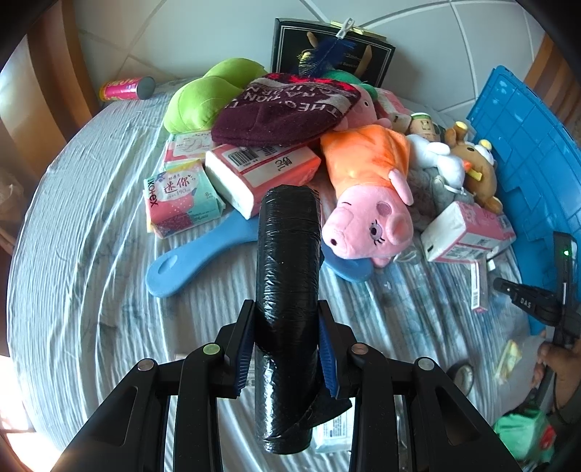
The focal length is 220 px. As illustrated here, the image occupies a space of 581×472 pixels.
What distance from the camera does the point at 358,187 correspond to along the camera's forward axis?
0.796 feet

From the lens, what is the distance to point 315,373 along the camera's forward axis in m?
0.100

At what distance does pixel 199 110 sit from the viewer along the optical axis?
10.17 inches

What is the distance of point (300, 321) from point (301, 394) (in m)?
0.038

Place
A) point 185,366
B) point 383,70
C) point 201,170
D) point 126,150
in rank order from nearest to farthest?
point 185,366, point 201,170, point 126,150, point 383,70

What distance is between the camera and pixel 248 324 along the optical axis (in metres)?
0.097

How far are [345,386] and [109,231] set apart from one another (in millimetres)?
337

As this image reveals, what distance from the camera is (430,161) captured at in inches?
10.69

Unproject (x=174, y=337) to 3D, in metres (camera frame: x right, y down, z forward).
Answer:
(-0.121, 0.096, 0.207)

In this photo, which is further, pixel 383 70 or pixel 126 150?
pixel 383 70

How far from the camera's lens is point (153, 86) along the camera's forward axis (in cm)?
39.7

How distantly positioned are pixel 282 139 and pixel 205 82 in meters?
0.184

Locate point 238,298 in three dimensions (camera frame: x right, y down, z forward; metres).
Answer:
(-0.053, 0.054, 0.236)

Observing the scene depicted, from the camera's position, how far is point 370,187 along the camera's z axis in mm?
238

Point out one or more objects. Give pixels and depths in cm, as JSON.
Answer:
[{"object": "black bag roll", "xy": [289, 283], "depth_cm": 10.6}]

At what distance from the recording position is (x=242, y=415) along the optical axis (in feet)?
0.594

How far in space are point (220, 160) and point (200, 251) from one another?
104 millimetres
